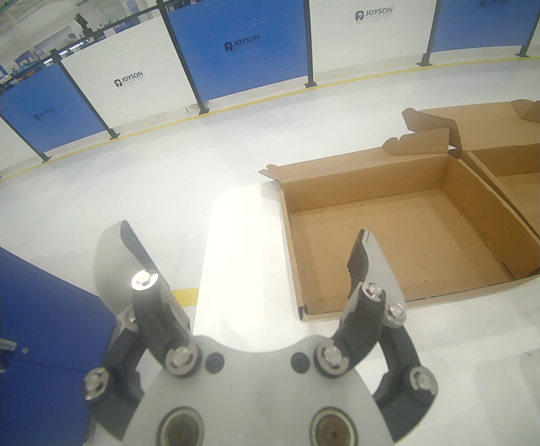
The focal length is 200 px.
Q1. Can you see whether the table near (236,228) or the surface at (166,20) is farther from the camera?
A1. The surface at (166,20)

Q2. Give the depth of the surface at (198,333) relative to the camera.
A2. 0.31 meters

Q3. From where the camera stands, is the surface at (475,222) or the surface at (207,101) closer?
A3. The surface at (475,222)

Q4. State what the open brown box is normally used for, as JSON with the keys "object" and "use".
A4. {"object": "open brown box", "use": "holding, storing or shipping items"}

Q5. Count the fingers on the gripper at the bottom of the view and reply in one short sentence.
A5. The gripper has two fingers.

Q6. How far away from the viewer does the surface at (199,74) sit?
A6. 2.52 meters

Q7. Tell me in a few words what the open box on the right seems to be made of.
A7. Brown cardboard

